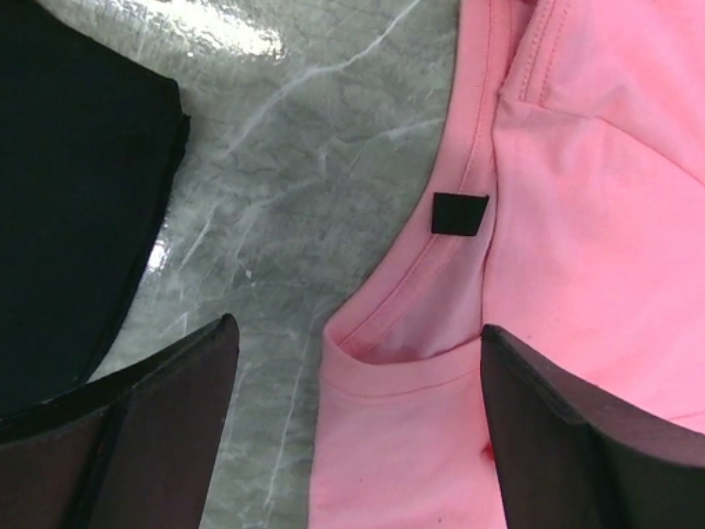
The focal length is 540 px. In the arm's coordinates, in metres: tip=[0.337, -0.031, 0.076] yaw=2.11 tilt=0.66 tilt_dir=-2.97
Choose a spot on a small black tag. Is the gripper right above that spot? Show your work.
Small black tag: at (458, 214)
Where the gripper would land: (319, 271)
Offset right in the image ≈ 0.053 m
Offset up in the image ≈ 0.022 m
Image right, in the arm's axes = (cos(yaw), sin(yaw)) = (cos(2.11), sin(2.11)) = (-0.513, 0.858)
Image up, in the arm's axes = (-sin(yaw), cos(yaw)) = (-0.858, -0.513)
Move = offset right × image right + offset up × image up = 0.053 × (-0.513, 0.858) + 0.022 × (-0.858, -0.513) = (-0.046, 0.034) m
New position = tip + move = (0.337, -0.031) + (-0.046, 0.034) = (0.291, 0.003) m
Length of the move = √((-0.046)² + 0.034²) = 0.057 m
Lined up (within 0.02 m)? 0.057 ≥ 0.02, so no
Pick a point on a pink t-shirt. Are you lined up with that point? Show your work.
Pink t-shirt: at (636, 129)
Where the gripper would land: (319, 271)
Offset right in the image ≈ 0.127 m
Offset up in the image ≈ 0.055 m
Image right, in the arm's axes = (cos(yaw), sin(yaw)) = (cos(2.11), sin(2.11)) = (-0.513, 0.858)
Image up, in the arm's axes = (-sin(yaw), cos(yaw)) = (-0.858, -0.513)
Move = offset right × image right + offset up × image up = 0.127 × (-0.513, 0.858) + 0.055 × (-0.858, -0.513) = (-0.112, 0.081) m
New position = tip + move = (0.337, -0.031) + (-0.112, 0.081) = (0.225, 0.050) m
Length of the move = √((-0.112)² + 0.081²) = 0.138 m
Lined up (within 0.02 m)? 0.138 ≥ 0.02, so no
